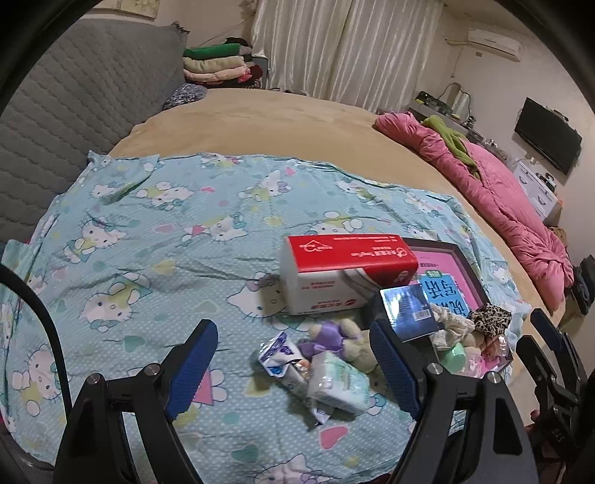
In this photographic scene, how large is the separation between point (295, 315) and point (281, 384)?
9.6 cm

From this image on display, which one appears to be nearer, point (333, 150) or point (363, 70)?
point (333, 150)

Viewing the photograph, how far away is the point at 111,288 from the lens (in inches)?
9.58

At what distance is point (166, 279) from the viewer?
0.919 ft

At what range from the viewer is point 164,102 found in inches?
34.08

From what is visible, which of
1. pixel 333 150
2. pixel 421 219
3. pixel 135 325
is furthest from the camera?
pixel 333 150

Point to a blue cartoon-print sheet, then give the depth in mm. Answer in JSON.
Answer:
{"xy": [156, 261], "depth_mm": 287}

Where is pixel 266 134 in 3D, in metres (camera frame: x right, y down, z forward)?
(-0.096, -0.420, 0.675)

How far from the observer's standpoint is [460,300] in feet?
1.18

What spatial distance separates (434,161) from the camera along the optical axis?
0.85m

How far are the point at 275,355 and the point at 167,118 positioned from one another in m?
0.94

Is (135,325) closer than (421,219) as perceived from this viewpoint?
Yes

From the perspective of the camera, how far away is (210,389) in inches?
8.05

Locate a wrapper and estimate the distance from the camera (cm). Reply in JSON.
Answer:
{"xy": [277, 352], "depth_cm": 23.8}

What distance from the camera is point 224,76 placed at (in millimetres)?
1209

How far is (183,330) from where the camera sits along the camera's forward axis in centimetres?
23.9

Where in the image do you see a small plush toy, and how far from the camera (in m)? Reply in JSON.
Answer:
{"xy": [335, 337], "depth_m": 0.241}

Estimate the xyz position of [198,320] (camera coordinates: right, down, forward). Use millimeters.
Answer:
(-118, 73, 252)

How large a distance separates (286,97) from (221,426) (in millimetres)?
1628

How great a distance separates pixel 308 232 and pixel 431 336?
0.27 m
